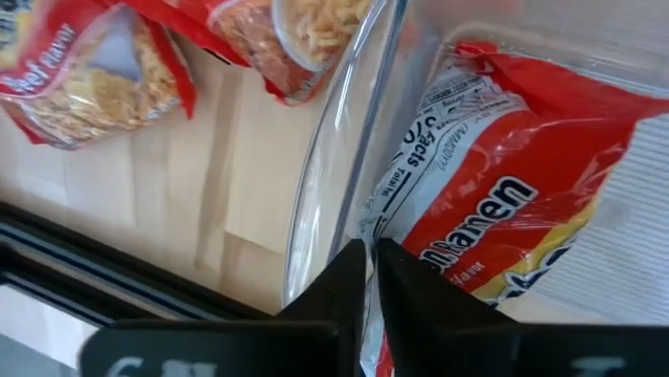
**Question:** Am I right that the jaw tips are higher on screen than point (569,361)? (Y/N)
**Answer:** Y.

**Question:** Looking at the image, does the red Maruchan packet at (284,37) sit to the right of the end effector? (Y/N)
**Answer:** N

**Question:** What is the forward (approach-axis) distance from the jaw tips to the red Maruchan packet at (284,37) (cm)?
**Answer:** Looks like 5.6 centimeters.

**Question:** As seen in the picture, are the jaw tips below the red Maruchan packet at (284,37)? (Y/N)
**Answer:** Y.

